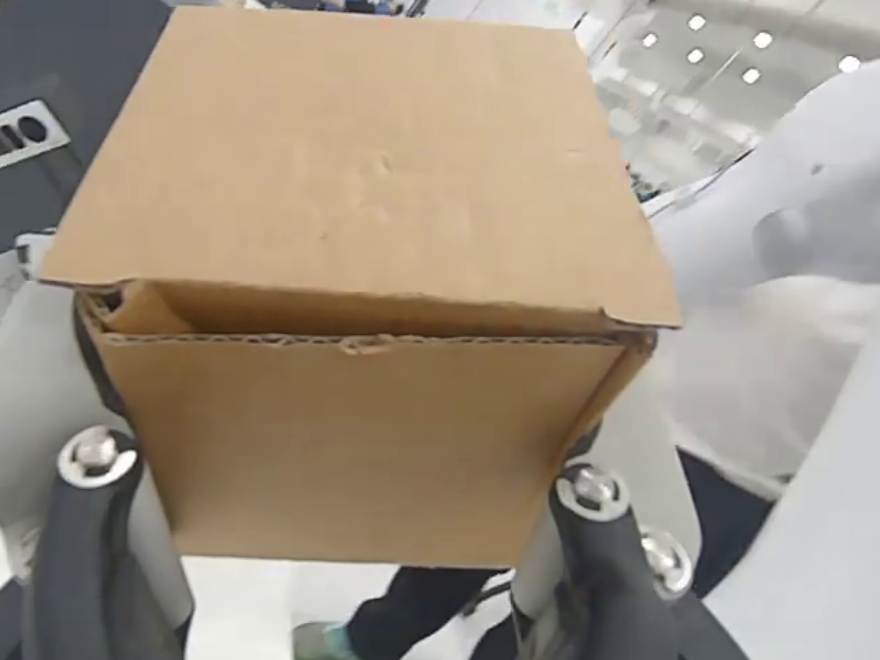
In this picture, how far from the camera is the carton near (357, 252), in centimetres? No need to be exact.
9 centimetres or so.
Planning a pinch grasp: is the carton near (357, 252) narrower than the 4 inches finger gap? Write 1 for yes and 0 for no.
1
